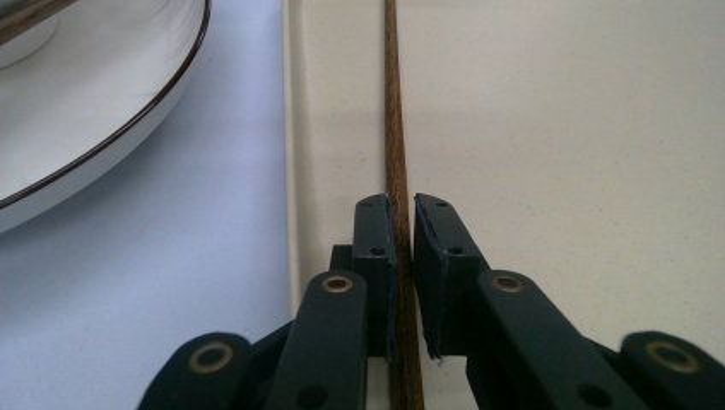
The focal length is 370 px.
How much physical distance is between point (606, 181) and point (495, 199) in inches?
1.82

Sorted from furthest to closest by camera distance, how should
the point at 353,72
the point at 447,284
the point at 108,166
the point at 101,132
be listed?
the point at 353,72, the point at 101,132, the point at 108,166, the point at 447,284

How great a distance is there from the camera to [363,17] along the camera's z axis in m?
0.17

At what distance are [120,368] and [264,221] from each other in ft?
0.18

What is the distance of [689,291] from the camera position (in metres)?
0.12

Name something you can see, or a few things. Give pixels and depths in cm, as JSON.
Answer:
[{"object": "chopstick", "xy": [394, 128], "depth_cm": 13.8}]

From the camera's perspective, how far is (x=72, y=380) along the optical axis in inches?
3.62

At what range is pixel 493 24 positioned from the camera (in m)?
0.18

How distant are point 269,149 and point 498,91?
9.8 cm

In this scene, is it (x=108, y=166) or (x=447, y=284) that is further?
(x=108, y=166)

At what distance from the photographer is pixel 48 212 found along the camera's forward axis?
0.11 meters

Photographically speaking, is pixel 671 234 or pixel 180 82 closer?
pixel 180 82

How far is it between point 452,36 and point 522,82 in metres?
0.04

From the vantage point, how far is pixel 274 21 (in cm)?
17.1

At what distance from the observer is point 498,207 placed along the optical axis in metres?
0.13

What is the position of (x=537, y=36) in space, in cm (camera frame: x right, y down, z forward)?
(8.5, -8.2, 18.0)

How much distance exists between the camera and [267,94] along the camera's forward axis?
0.482 feet

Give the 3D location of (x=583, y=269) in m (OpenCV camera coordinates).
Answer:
(0.071, 0.020, 0.118)
